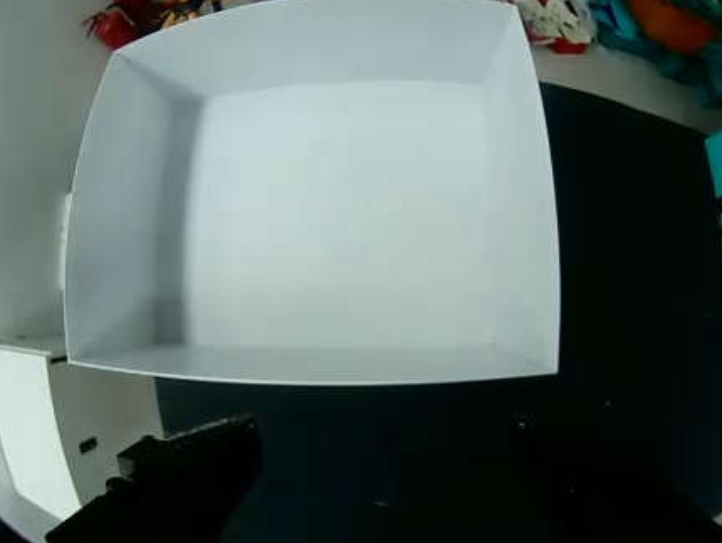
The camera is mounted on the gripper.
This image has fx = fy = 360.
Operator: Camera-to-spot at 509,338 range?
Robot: ~28.0cm
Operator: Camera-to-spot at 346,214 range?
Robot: ~35.1cm
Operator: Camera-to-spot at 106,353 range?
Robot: ~27.7cm
